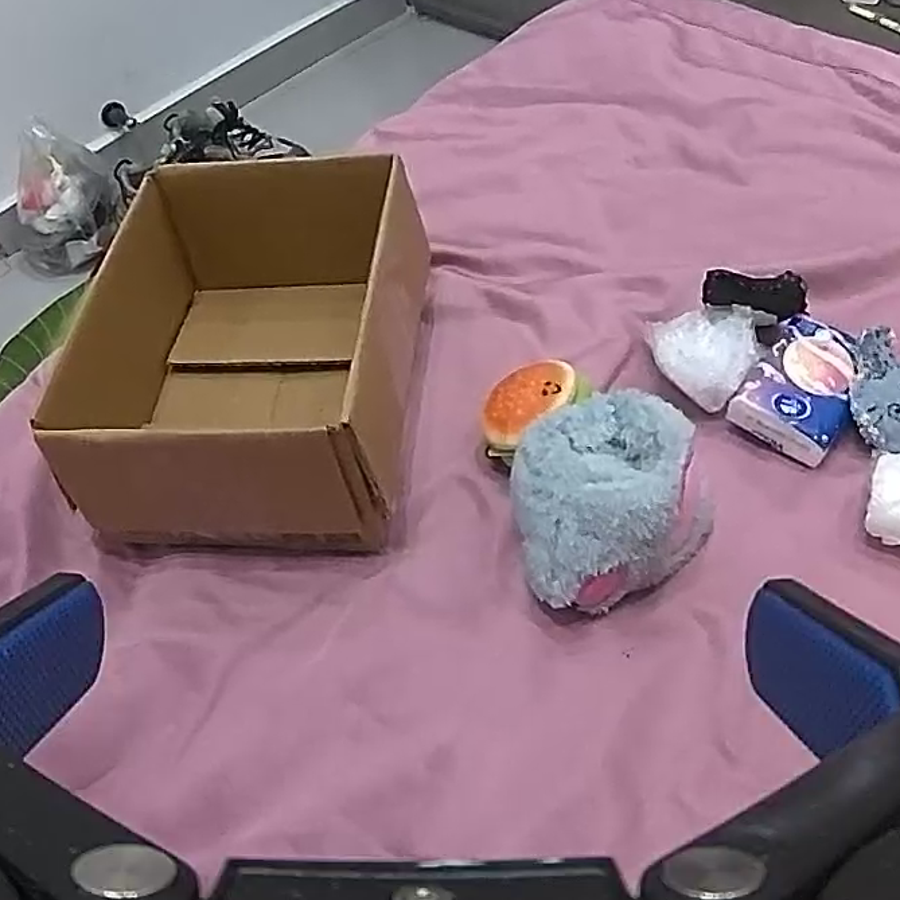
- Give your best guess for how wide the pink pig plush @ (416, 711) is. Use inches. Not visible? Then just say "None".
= None
- Not the length, the width: how wide is the blue plush @ (603, 499)? Use inches. Not visible? Then just say "None".
= 3.0
